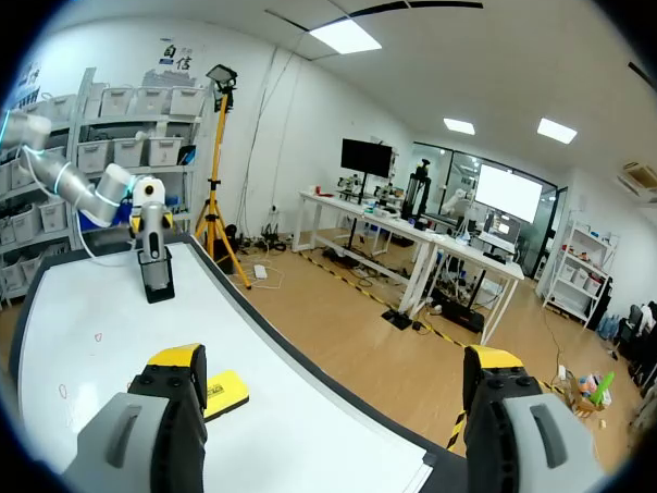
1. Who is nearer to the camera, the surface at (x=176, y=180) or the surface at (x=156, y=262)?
The surface at (x=156, y=262).
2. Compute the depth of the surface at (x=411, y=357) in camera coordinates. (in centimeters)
Roughly 141 cm.
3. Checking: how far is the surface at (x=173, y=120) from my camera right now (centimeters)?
Roughly 129 cm.
